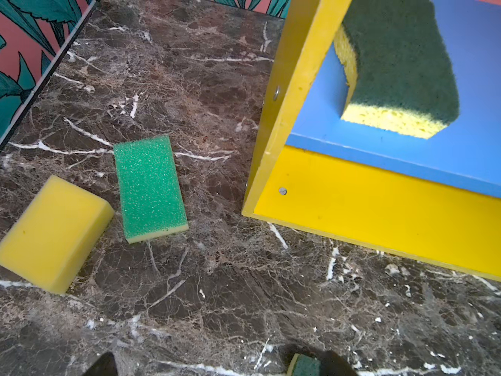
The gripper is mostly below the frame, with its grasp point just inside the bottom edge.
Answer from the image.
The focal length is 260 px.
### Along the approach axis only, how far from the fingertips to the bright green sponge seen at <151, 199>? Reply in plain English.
The gripper's remaining advance to be level with the bright green sponge seen at <151, 199> is 20.7cm.

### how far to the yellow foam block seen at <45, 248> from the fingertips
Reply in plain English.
The straight-line distance between the gripper tips and the yellow foam block seen at <45, 248> is 23.1cm.

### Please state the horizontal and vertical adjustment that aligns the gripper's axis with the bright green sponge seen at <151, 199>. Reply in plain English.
The sideways and vertical offset from the gripper's axis to the bright green sponge seen at <151, 199> is 6.9cm left and 2.3cm down.

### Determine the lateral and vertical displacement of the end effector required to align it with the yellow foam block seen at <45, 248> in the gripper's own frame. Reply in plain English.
The in-plane displacement from the gripper axis to the yellow foam block seen at <45, 248> amounts to 16.6cm left and 4.9cm down.

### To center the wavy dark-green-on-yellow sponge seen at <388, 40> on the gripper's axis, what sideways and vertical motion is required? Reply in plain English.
The in-plane displacement from the gripper axis to the wavy dark-green-on-yellow sponge seen at <388, 40> amounts to 12.5cm right and 11.3cm up.

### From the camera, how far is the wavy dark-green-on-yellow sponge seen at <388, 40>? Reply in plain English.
The picture puts the wavy dark-green-on-yellow sponge seen at <388, 40> at a depth of 18.0cm.

